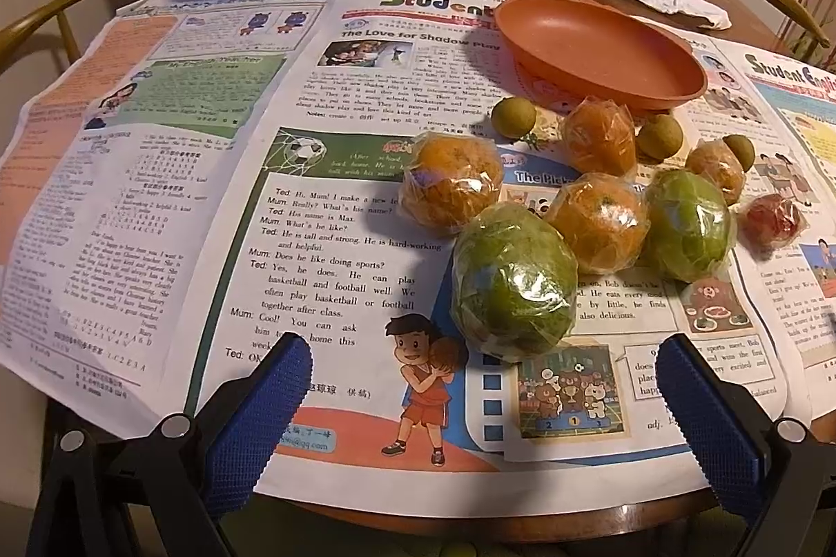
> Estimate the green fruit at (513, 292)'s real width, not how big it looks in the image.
4.0 cm
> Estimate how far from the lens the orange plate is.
29.6 cm
